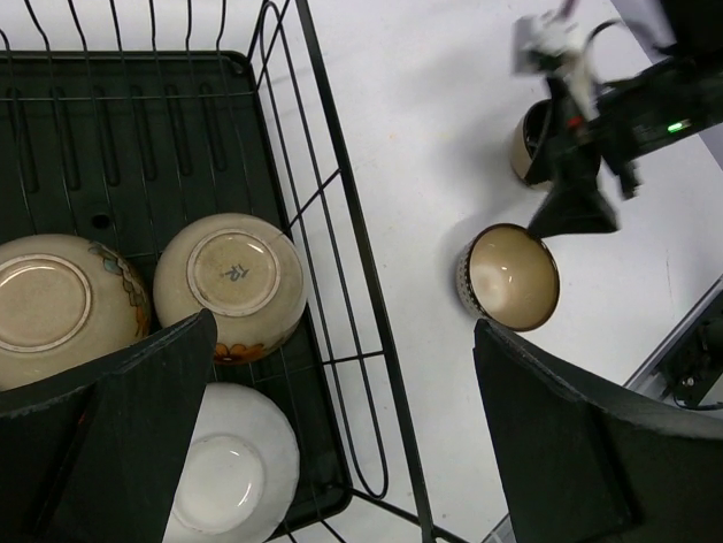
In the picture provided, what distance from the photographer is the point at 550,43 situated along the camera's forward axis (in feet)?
0.988

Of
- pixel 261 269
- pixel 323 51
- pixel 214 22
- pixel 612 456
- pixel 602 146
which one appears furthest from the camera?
pixel 323 51

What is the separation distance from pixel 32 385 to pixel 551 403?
0.337 ft

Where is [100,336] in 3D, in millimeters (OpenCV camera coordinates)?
(-161, 40, 274)

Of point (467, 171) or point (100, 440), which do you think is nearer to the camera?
point (100, 440)

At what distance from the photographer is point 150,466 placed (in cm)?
10.3

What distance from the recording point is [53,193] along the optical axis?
14.21 inches

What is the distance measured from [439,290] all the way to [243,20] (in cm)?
36.1

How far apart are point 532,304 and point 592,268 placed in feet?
0.487

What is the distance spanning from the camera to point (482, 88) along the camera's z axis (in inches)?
22.66

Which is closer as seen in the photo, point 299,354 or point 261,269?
point 261,269

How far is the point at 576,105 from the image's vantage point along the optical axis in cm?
32.9

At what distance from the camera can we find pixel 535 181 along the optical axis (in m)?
0.460

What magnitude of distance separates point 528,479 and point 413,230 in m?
0.400

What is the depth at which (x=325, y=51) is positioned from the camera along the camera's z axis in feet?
1.670

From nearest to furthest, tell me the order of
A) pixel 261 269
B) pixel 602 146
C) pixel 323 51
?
pixel 261 269, pixel 602 146, pixel 323 51

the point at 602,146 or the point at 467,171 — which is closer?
the point at 602,146

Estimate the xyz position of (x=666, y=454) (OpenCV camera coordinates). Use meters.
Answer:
(0.040, 0.024, 0.058)

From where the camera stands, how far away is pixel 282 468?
288mm

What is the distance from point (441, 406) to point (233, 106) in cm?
35.8

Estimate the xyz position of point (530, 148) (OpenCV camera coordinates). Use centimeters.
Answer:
(19.3, -14.0, 51.2)

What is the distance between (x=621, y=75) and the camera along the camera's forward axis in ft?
2.225

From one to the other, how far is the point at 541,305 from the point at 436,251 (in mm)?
124
